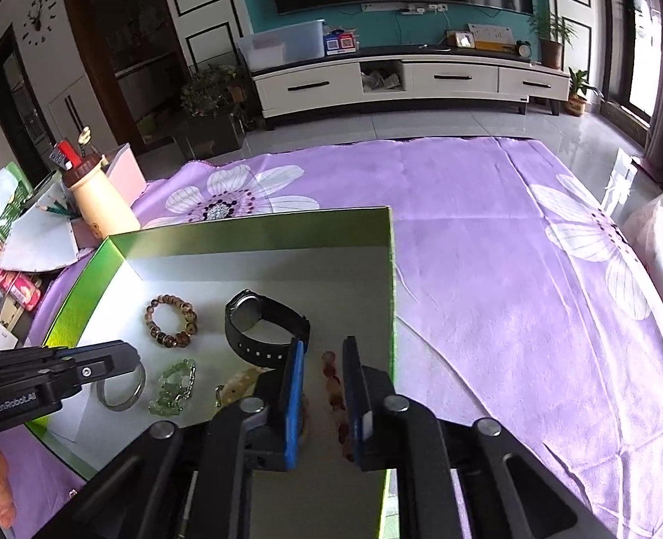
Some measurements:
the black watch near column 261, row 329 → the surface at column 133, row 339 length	13.8 cm.
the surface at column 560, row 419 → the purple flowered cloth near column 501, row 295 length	11.1 cm.
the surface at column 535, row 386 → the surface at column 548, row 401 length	1.5 cm.
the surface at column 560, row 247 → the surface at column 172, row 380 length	37.0 cm.
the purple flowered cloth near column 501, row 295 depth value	21.5 cm.
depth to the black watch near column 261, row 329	22.9 cm.
